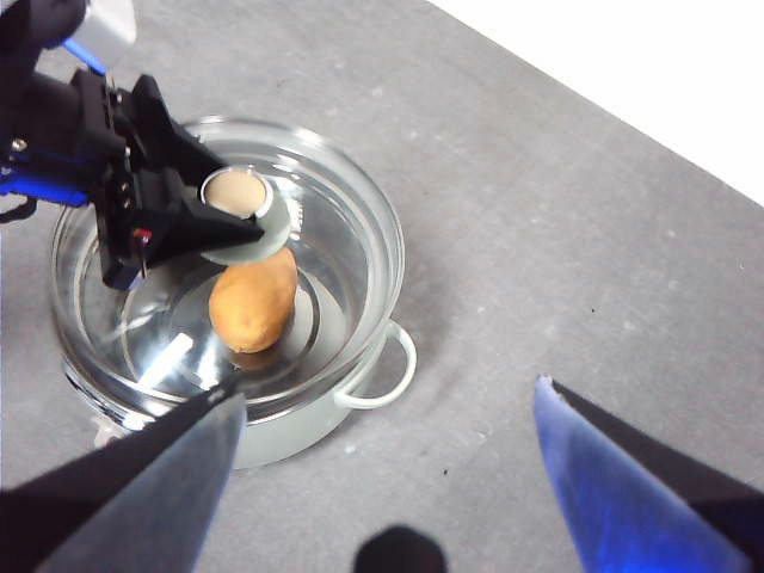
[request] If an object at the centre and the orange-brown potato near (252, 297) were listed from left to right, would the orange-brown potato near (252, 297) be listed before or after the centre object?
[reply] Before.
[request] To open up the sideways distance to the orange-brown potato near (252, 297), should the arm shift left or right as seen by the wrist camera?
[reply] Right.
